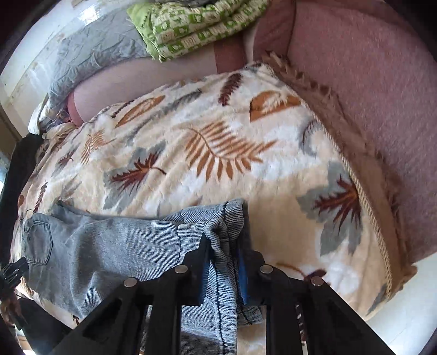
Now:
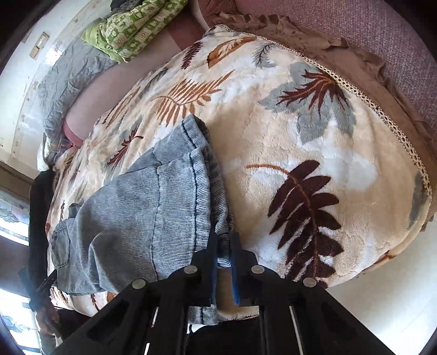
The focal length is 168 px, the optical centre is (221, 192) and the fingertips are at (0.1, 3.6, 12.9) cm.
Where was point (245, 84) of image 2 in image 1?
[287, 168]
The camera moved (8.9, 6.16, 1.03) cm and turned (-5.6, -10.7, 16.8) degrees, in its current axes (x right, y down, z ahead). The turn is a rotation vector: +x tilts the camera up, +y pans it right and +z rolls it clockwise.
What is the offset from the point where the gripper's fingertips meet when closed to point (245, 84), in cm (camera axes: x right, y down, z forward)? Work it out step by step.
Same point in image 1: (287, 168)
Lens distortion: large, but it mostly cancels out here
With the camera's turn undone = (287, 168) rotated by (5.6, 10.7, -16.8) degrees = (314, 123)
Shift in x = 314 - 245 = 69 px
Pixels from centre = 314 - 221 = 93 px
Depth = (focal length * move right - pixels from centre * move ahead) / shift = (168 * 8.9 - 93 * 1.03) / 69 = (1495.2 - 95.79) / 69 = 1399.41 / 69 = 20.3 cm
Right of the camera ≈ 3.5 cm
Down from the camera ≈ -15.4 cm
Offset = (right, down, depth) - fingertips = (3.5, -15.4, 20.3) - (0.1, 3.6, 12.9) = (3.4, -19.0, 7.4) cm
If I closed now, would that point be between the fingertips? no
